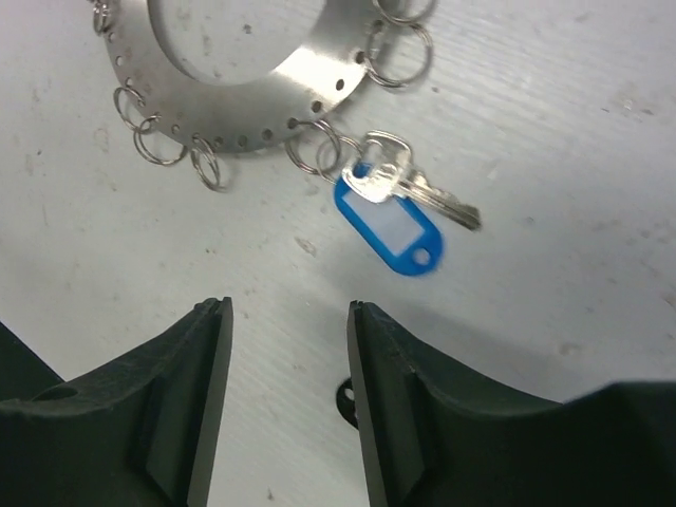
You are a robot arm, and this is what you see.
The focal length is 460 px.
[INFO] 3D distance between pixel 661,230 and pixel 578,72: 55 mm
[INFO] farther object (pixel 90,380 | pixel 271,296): Pixel 271,296
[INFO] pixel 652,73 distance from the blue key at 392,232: 91 mm
